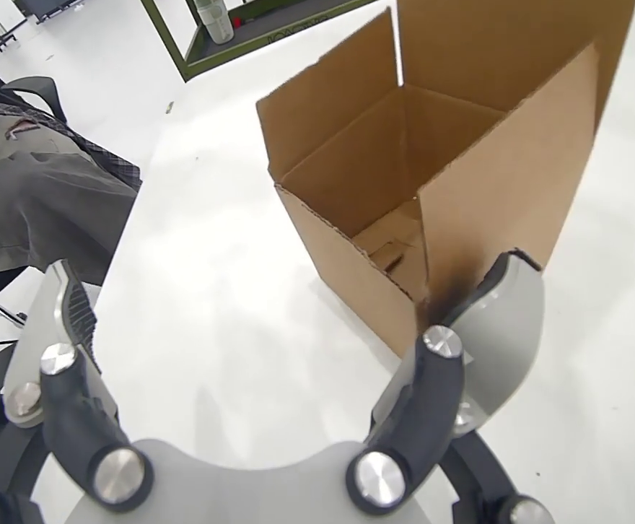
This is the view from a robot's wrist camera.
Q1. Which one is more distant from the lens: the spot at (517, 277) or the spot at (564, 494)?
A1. the spot at (564, 494)

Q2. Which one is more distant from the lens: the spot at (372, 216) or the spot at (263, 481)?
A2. the spot at (372, 216)

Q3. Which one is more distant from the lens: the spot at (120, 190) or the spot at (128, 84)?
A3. the spot at (128, 84)

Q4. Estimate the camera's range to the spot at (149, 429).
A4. 0.19 metres

